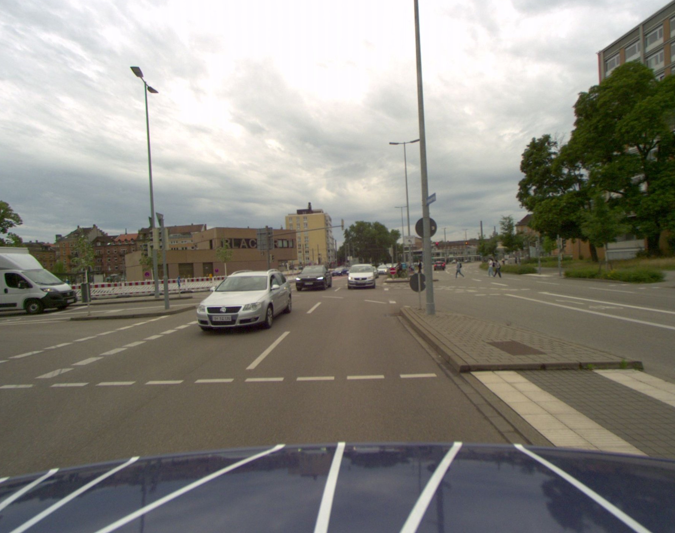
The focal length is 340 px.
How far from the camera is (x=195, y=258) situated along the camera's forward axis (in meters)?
44.2

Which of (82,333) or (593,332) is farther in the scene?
(82,333)

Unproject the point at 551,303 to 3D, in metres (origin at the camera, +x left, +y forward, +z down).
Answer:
(-8.48, 13.47, 1.49)

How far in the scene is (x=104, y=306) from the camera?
18.6 metres

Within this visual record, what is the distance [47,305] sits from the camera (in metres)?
16.0

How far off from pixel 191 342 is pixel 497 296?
1380 cm

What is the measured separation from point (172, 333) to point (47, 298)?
10891mm

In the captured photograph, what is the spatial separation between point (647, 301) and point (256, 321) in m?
14.7

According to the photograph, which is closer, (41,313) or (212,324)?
(212,324)

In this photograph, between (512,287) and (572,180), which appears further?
(572,180)

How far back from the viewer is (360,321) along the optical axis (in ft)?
35.6

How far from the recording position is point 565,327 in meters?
8.81

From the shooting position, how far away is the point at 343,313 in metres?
12.6

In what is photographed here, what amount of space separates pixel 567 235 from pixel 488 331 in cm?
3601

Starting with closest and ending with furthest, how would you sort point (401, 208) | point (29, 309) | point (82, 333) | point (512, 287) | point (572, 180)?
point (82, 333), point (29, 309), point (512, 287), point (572, 180), point (401, 208)

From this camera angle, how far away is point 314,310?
12.7m

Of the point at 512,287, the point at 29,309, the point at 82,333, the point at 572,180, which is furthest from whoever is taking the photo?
the point at 572,180

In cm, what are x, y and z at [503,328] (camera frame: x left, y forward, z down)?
(-434, 889, 163)

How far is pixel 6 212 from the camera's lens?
6434cm

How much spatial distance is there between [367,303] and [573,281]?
729 inches

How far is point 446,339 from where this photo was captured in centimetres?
717

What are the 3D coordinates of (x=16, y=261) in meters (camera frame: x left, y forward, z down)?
(14.94, 16.28, -0.25)

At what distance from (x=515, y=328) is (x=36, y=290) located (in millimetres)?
19699
